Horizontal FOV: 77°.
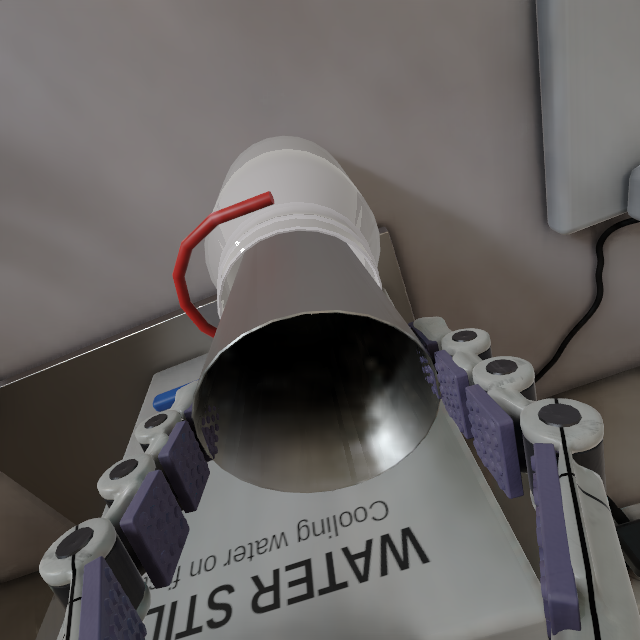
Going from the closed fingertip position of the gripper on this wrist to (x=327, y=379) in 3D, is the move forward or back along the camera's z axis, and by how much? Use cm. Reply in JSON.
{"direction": "forward", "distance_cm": 6.0}

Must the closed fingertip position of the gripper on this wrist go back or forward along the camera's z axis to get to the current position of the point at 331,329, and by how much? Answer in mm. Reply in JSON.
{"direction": "forward", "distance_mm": 88}

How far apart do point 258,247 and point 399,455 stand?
4.41 inches

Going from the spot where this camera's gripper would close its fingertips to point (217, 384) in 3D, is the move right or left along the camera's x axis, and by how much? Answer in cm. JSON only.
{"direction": "left", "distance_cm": 4.0}

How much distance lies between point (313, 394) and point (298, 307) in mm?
93

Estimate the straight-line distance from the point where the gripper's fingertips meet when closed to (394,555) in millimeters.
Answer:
108

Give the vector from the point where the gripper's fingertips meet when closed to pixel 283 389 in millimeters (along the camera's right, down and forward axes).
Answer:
(-17, 9, 54)

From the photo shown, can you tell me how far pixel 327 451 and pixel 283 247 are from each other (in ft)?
0.299

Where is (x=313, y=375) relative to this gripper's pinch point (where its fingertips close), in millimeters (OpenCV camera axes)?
(-2, 3, 64)

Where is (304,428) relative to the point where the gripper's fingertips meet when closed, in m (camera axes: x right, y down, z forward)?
(-0.006, 0.024, 0.037)

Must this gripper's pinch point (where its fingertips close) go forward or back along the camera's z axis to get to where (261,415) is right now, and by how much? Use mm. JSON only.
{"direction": "forward", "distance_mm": 33}

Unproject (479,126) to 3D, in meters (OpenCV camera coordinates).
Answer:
(0.137, -0.166, 0.341)

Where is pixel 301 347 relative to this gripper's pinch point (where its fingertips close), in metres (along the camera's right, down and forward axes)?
(-0.009, -0.011, 0.082)

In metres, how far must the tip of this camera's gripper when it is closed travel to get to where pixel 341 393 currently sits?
0.052

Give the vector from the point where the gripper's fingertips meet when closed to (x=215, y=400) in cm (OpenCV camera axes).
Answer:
(-4.0, 0.5, 0.9)

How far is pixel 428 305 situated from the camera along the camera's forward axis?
17.12 inches

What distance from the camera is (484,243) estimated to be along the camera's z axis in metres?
0.402

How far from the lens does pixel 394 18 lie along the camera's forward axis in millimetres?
294

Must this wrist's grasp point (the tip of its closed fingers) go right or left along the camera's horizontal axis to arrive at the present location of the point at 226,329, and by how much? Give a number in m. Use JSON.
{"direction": "left", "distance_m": 0.029}

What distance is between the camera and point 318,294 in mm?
125
